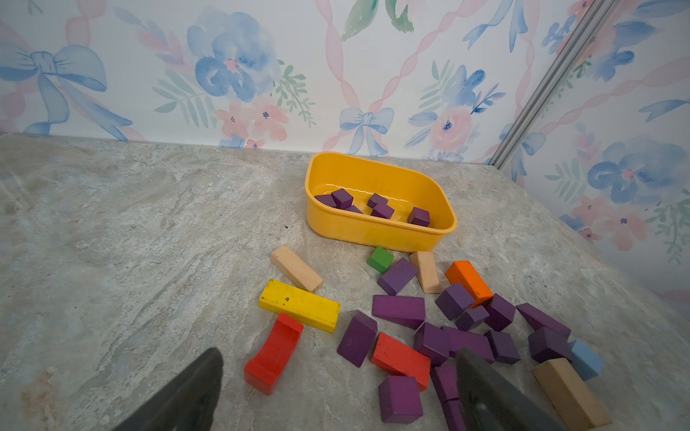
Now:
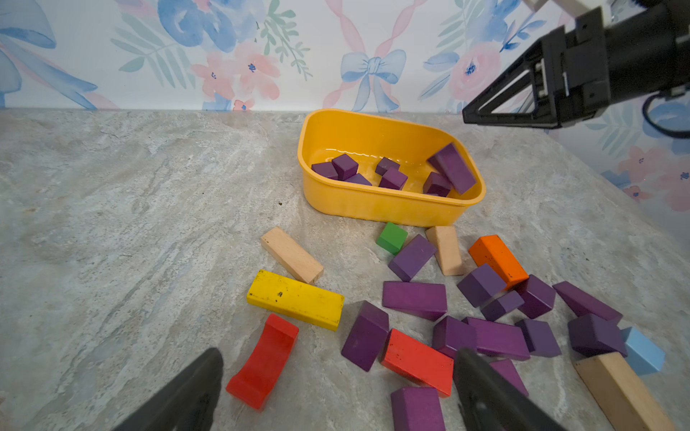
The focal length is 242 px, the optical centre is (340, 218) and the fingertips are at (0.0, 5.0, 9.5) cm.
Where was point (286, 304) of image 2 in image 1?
[292, 307]
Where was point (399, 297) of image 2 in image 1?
[386, 308]
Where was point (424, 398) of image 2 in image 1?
[405, 385]
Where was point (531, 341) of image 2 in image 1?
[496, 348]
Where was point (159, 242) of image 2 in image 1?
[183, 253]
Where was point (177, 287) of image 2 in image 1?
[199, 291]
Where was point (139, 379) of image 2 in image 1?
[167, 364]
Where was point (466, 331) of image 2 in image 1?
[441, 336]
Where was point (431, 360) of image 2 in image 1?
[412, 358]
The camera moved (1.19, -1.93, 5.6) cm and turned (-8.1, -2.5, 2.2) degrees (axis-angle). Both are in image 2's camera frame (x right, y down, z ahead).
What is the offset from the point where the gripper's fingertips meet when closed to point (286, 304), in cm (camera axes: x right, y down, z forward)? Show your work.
Same point in image 1: (292, 307)
Lens distortion: small
With the camera's turn undone = (292, 307) rotated by (8.1, 2.5, -2.2) degrees = (307, 271)
Parallax in y = 271 − 304 = -33 px
Pixels from centre = 271 − 218 = 53 px
Depth = (focal length × move down − pixels from centre × move ahead) ÷ parallax = (242 × (-1.93) − 53 × 5.6) ÷ (-33) = (-467.06 − 296.8) ÷ (-33) = -763.86 ÷ (-33) = 23.1 cm
Right of the camera ≈ -5.1 cm
Down from the camera ≈ 7.7 cm
Offset = (right, down, depth) − fingertips = (-5.1, 7.7, 23.1) − (0.0, 5.0, 9.5) = (-5.1, 2.7, 13.6) cm
Is that point where the fingertips would close? no
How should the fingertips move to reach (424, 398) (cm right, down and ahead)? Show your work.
Same point in image 1: (405, 385)
Lens distortion: small
With the camera's turn undone = (405, 385) rotated by (8.1, 2.5, -2.2) degrees = (416, 338)
Parallax in y = 338 − 398 = -60 px
Pixels from centre = 338 − 218 = 120 px
Depth = (focal length × move down − pixels from centre × move ahead) ÷ parallax = (242 × (-1.93) − 120 × 5.6) ÷ (-60) = (-467.06 − 672) ÷ (-60) = -1139.06 ÷ (-60) = 19.0 cm
Right of the camera ≈ 6.6 cm
Down from the camera ≈ 13.3 cm
Offset = (right, down, depth) − fingertips = (6.6, 13.3, 19.0) − (0.0, 5.0, 9.5) = (6.6, 8.3, 9.5) cm
Is that point where the fingertips would close? no
